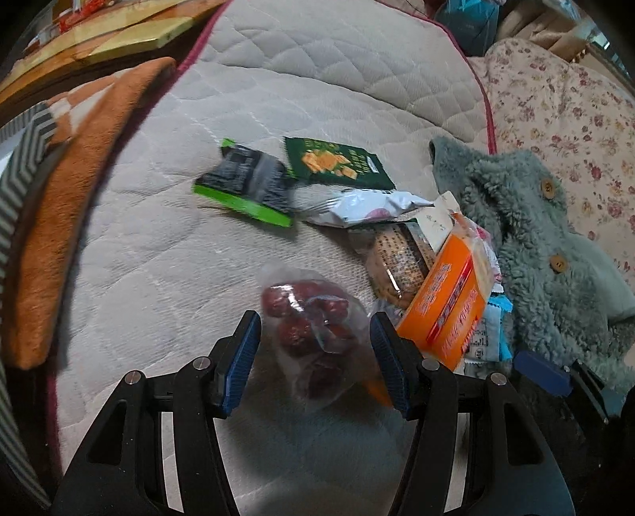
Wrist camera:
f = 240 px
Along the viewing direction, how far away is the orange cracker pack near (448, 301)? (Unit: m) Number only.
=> 0.116
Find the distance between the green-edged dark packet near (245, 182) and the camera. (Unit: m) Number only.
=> 0.137
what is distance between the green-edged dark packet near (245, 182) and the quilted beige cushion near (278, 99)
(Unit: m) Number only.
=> 0.164
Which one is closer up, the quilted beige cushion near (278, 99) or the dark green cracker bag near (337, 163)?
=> dark green cracker bag
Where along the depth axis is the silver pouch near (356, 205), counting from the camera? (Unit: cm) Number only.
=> 13.2
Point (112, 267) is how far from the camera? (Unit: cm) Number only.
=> 12.6
